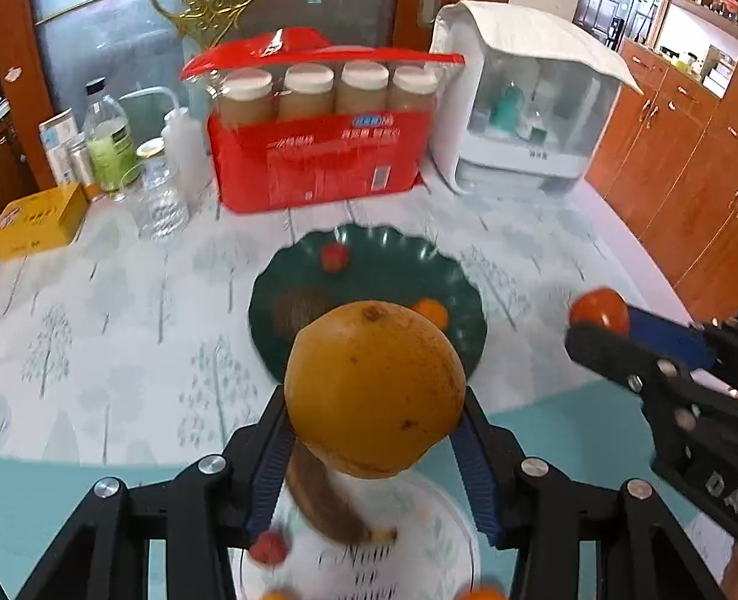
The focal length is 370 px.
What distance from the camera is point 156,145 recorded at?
465 millimetres

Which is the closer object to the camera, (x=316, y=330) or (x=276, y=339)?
(x=316, y=330)

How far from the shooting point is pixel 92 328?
340 mm

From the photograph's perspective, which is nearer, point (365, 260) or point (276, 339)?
point (276, 339)

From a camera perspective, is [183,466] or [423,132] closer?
[183,466]

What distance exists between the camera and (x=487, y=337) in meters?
0.393

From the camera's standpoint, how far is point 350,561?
24.4 cm

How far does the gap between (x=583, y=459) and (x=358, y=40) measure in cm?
67.6

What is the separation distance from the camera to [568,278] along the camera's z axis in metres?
0.466

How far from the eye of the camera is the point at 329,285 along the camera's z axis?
405 mm

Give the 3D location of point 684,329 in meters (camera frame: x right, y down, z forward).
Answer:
(0.133, 0.012, 0.113)

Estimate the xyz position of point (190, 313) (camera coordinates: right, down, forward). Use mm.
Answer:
(-194, 15, 371)

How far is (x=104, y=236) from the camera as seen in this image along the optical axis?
42.8 cm

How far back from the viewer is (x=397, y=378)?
9.1 centimetres

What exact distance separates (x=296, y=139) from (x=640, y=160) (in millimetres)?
2008

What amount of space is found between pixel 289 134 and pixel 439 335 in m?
0.354

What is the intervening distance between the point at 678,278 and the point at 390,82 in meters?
1.893

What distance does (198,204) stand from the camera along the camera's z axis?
482 millimetres

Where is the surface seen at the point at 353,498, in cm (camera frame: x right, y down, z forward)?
(-1.2, 16.6, 27.9)

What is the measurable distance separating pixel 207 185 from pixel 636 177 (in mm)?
2086

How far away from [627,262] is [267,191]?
573mm

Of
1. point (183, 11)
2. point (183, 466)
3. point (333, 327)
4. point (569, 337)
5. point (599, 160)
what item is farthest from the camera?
point (599, 160)

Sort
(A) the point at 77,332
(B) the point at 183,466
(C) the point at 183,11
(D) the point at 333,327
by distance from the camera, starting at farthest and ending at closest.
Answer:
(C) the point at 183,11 > (A) the point at 77,332 > (B) the point at 183,466 > (D) the point at 333,327
